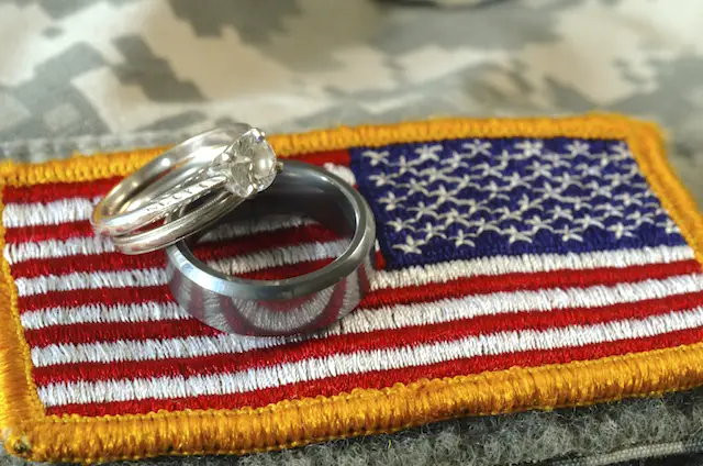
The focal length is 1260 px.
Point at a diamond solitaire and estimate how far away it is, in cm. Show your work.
Position in the image: (186, 185)
Endpoints: (100, 233), (269, 145)
Size in the image = sqrt((269 - 100)^2 + (233 - 145)^2) = 191 px
Physical size ≈ 2.1 cm
Distance = focal length * physical size / size in the image = 1260 * 2.1 / 191 = 13.9 cm
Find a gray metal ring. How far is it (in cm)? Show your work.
Position in the image: (289, 292)
Endpoints: (192, 314), (370, 213)
Size in the image = sqrt((370 - 192)^2 + (314 - 213)^2) = 205 px
Physical size ≈ 2.1 cm
Distance = focal length * physical size / size in the image = 1260 * 2.1 / 205 = 12.9 cm
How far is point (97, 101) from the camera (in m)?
0.161
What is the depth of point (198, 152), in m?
0.139
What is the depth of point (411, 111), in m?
0.171
